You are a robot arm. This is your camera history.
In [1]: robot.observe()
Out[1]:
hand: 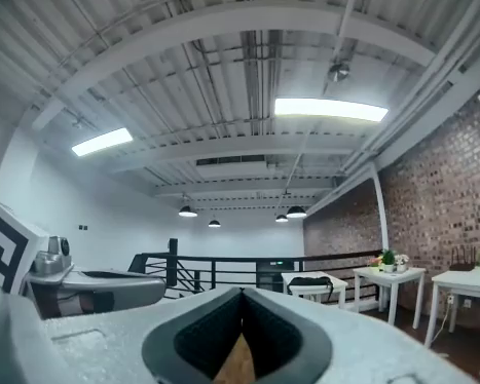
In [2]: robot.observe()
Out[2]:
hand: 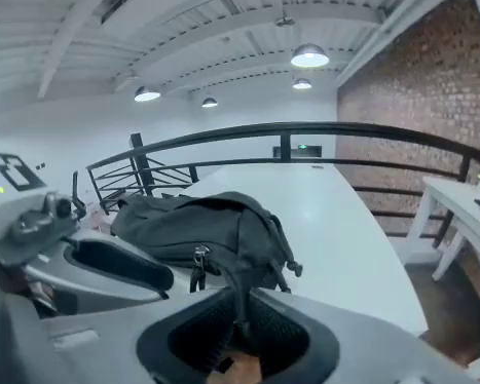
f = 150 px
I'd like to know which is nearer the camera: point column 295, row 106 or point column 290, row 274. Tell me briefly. Point column 290, row 274.
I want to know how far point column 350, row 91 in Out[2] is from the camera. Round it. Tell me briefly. Close to 337 centimeters.
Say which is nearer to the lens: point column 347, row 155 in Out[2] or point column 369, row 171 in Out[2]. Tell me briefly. I'd say point column 369, row 171 in Out[2].
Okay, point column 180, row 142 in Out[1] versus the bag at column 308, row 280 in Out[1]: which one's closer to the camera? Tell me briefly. Should be the bag at column 308, row 280 in Out[1].
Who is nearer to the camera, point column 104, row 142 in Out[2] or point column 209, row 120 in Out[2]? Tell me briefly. The nearer one is point column 104, row 142 in Out[2].
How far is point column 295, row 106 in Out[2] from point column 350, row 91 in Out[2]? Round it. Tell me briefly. ~221 centimeters
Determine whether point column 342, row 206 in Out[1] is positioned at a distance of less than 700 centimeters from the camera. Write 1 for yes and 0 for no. 1
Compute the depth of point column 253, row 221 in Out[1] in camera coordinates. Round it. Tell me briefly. Approximately 636 centimeters.
